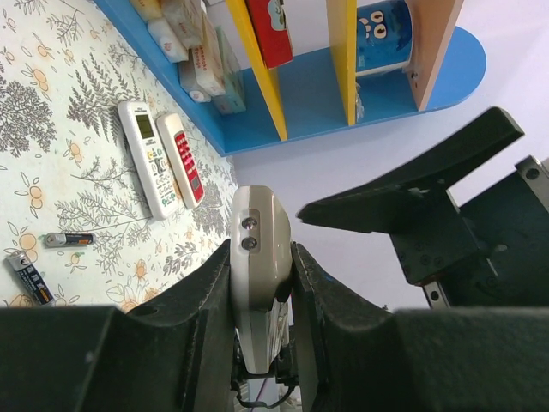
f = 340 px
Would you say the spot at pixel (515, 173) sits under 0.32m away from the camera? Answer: Yes.
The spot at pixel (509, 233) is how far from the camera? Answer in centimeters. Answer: 17.4cm.
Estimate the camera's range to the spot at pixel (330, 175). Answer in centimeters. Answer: 80.4cm.
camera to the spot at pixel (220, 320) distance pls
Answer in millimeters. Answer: 84mm.
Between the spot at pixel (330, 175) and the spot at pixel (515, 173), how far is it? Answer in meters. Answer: 0.631m.
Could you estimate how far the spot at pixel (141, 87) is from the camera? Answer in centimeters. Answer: 42.0cm.
